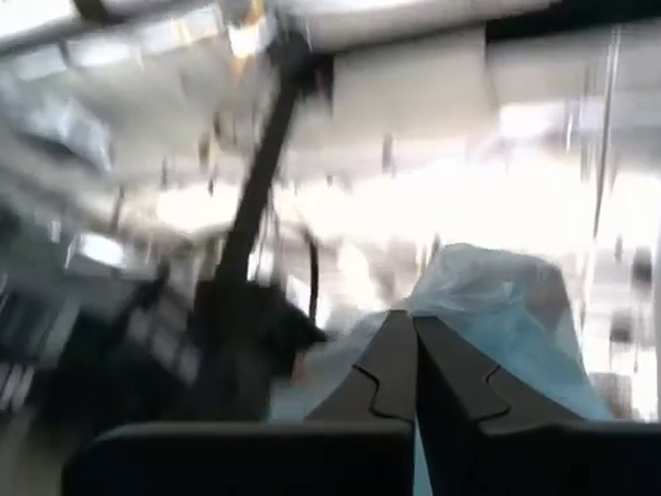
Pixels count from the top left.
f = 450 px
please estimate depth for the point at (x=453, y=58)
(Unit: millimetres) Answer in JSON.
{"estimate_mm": 2506}
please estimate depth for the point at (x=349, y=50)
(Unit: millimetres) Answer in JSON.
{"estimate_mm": 693}
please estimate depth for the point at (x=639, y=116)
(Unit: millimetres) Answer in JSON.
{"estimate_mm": 2269}
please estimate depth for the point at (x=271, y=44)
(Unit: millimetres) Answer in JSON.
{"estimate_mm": 2543}
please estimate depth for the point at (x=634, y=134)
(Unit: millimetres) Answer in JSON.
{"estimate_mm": 2352}
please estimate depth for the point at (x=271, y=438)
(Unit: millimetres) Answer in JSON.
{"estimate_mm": 35}
